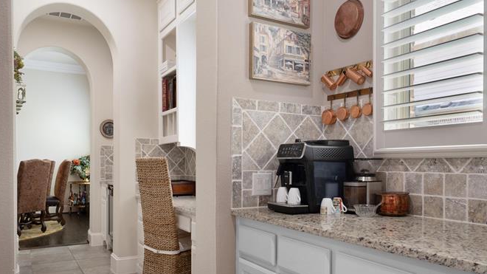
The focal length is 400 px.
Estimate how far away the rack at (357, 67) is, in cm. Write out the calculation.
Opposite edges: (324, 73), (372, 73)
Physical span ≈ 27.3 cm
Apparent span = 372 − 324 = 48 px
Depth = focal length × physical span / apparent span = 400 × 27.3 / 48 = 227.5 cm
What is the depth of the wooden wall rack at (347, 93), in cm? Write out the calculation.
Opposite edges: (326, 98), (372, 90)
Physical span ≈ 26.3 cm
Apparent span = √((372 − 326)² + (98 − 90)²) = 47 px
Depth = focal length × physical span / apparent span = 400 × 26.3 / 47 = 223.8 cm
